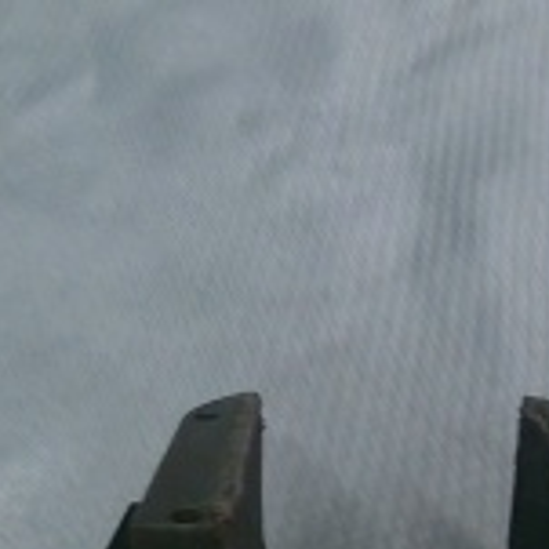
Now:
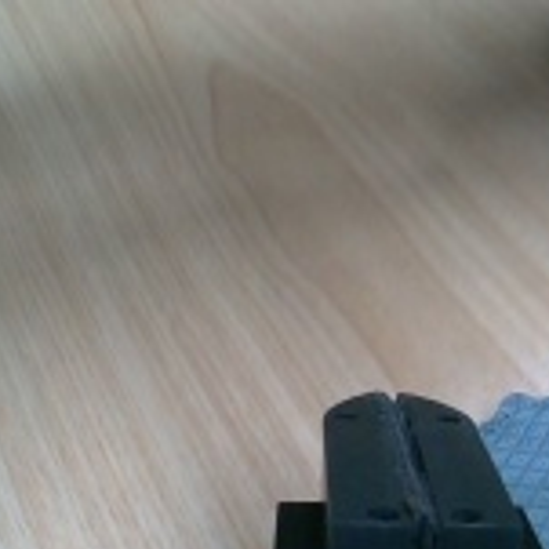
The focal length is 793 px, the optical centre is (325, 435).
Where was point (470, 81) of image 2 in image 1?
out of view
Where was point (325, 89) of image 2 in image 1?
out of view
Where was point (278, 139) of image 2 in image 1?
out of view
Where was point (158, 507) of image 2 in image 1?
out of view
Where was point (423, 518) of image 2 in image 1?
on the gripper
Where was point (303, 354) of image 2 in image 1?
out of view
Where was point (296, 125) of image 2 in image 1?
out of view
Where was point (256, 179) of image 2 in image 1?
out of view
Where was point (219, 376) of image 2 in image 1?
out of view
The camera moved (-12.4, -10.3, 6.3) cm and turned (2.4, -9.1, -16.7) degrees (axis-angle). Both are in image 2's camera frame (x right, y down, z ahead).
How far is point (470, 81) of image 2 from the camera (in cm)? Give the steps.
Same point in image 1: out of view, so can't triangulate
Depth ≈ 18.4 cm
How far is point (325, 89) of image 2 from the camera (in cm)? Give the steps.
Same point in image 1: out of view, so can't triangulate
Depth ≈ 18.1 cm
